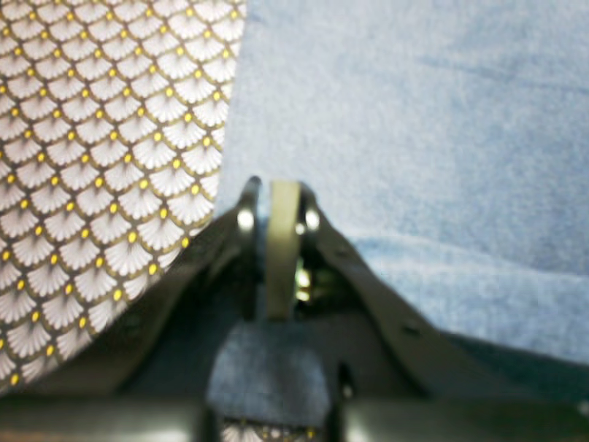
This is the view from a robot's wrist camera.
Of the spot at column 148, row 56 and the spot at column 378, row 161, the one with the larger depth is the spot at column 148, row 56.
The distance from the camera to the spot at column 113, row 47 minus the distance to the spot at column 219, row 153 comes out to 3.8 cm.
